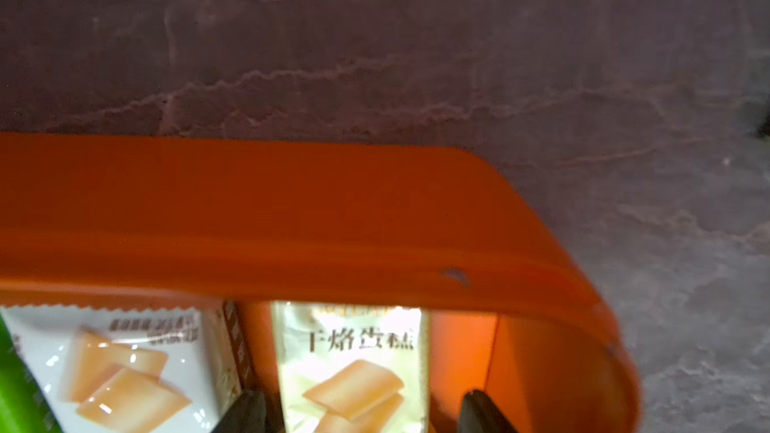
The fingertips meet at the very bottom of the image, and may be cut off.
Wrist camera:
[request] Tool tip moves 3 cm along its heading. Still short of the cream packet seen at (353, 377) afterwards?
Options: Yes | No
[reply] No
